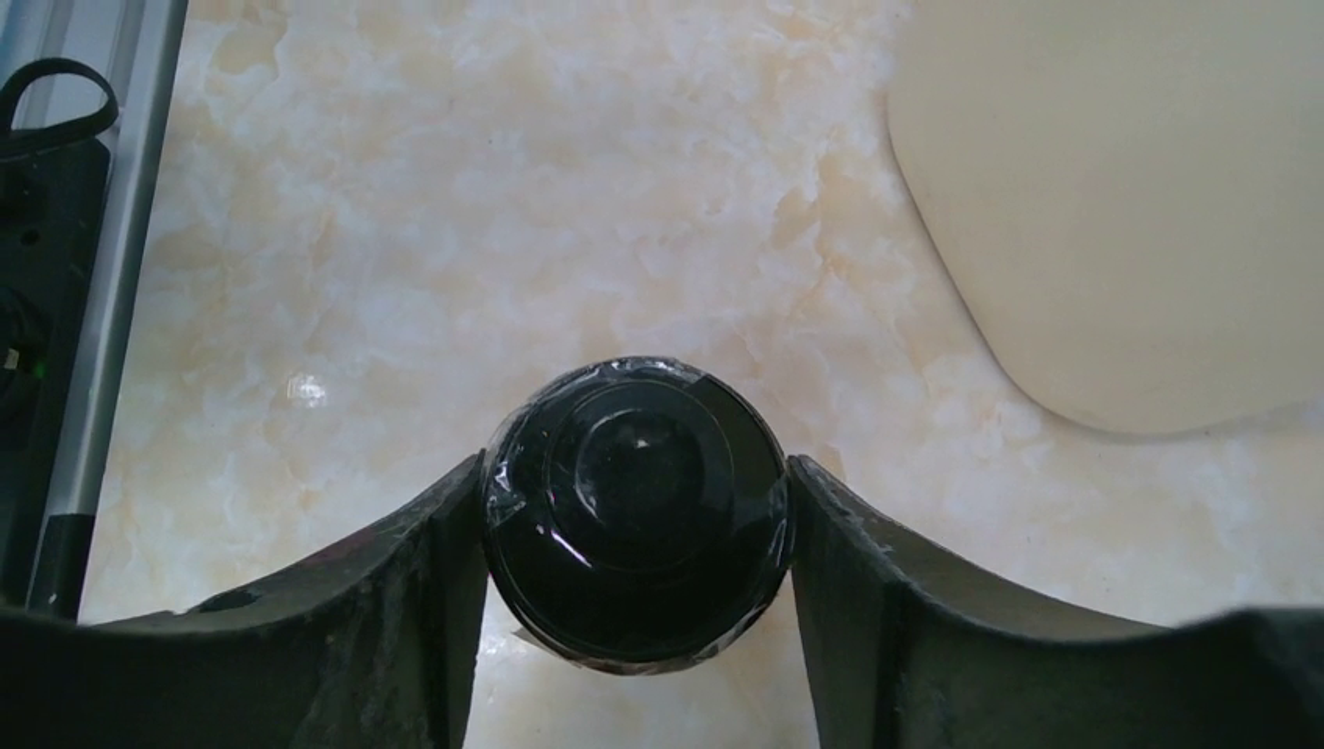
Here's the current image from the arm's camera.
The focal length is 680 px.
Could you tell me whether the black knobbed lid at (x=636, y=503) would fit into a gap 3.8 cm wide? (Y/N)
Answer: N
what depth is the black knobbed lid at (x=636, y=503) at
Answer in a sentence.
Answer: Measured from the camera, the black knobbed lid at (x=636, y=503) is 11.4 cm away.
